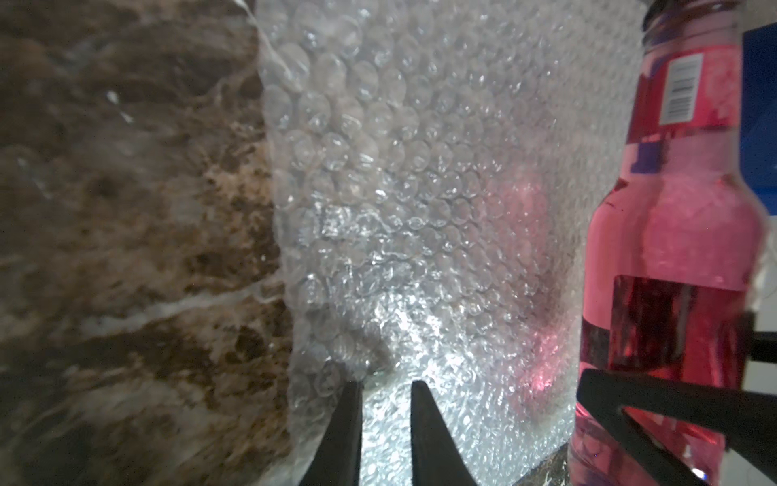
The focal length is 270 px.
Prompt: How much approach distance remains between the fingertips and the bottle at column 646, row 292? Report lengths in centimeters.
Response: 2.1

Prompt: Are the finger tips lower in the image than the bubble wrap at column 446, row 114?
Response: Yes.

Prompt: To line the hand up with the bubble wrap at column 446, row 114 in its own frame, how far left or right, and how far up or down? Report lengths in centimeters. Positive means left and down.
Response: -2.3, -8.2

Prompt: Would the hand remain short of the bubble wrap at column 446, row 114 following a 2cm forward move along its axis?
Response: Yes.

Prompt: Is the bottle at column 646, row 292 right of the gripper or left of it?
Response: right

